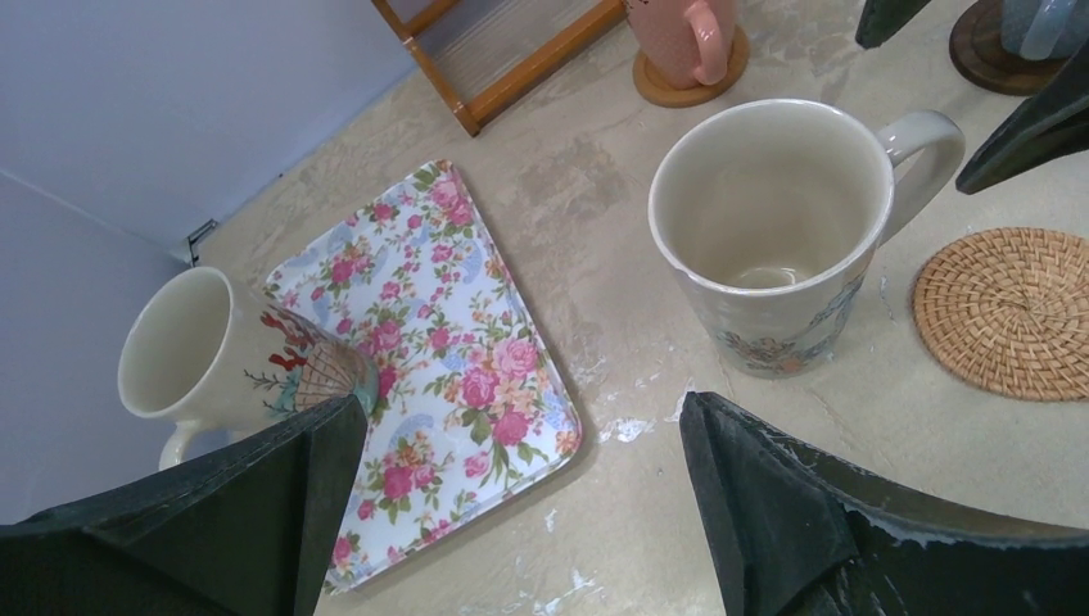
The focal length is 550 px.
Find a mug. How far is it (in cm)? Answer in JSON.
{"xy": [781, 199], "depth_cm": 27.9}
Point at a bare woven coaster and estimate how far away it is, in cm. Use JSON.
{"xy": [999, 302], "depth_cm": 28.9}
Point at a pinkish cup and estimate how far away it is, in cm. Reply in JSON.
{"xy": [682, 28], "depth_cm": 35.6}
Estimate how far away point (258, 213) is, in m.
0.577
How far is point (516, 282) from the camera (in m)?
0.417
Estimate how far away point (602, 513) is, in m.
0.328
